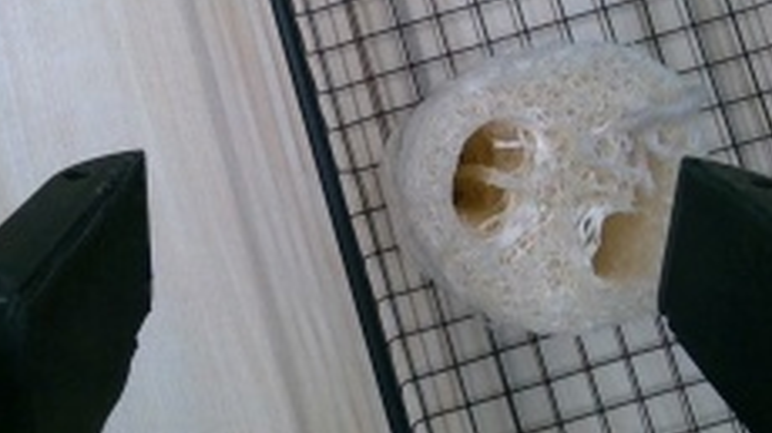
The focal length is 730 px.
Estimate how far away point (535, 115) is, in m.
0.15
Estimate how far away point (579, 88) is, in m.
0.14
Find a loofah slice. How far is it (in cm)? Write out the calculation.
Position in the image: (545, 189)
Edge pixels: (491, 319), (584, 42)
Size in pixels = sqrt((584 - 491)^2 + (319 - 42)^2) = 292 px
Actual size ≈ 5.9 cm
Distance = focal length * actual size / size in pixels = 730 * 5.9 / 292 = 14.8 cm
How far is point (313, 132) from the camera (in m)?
0.15
